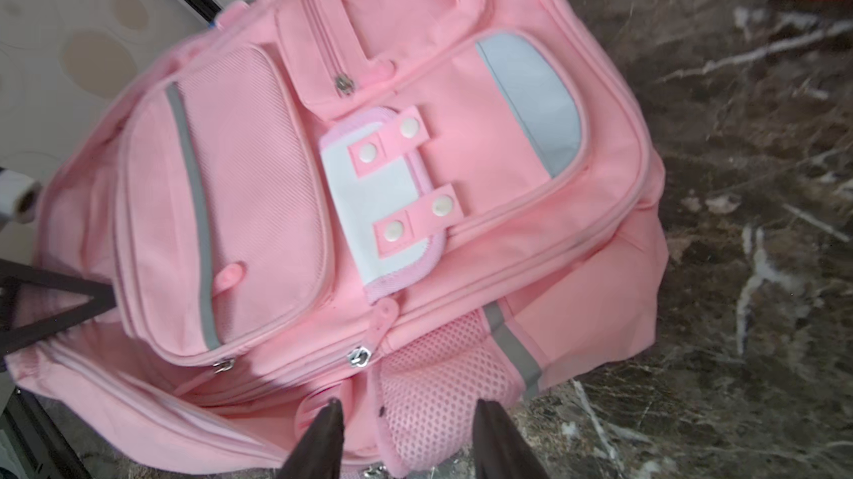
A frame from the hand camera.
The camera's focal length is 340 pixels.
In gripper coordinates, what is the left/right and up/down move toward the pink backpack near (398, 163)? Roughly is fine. left: 1cm, up: 3cm
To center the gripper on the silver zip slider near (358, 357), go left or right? left
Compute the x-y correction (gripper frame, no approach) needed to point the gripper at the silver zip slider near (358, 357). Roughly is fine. left: 3cm, down: 6cm
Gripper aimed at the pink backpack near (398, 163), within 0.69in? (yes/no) no
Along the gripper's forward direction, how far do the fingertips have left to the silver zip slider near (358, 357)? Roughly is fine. 8cm
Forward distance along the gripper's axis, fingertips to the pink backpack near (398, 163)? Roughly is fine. 14cm
